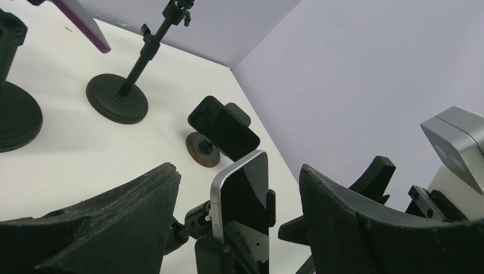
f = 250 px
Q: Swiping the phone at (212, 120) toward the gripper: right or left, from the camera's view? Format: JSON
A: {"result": "right"}
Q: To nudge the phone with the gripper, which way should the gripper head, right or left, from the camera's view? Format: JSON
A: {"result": "left"}
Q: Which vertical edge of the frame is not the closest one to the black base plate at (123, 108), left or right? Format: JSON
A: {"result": "right"}
